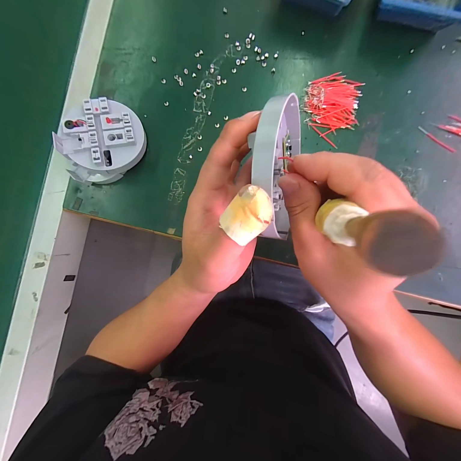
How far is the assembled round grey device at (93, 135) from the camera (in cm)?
27.7
